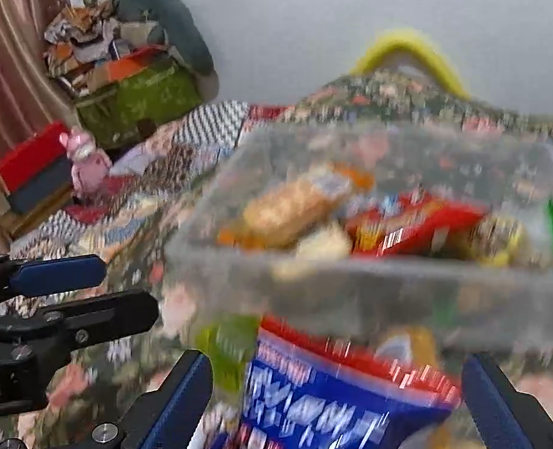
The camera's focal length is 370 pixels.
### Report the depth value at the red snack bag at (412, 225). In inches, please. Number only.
8.1

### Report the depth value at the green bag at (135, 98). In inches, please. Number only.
56.2

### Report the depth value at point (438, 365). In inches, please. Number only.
6.5

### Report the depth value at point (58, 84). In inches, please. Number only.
59.5

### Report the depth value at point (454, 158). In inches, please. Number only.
10.7

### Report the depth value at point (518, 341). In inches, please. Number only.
7.2

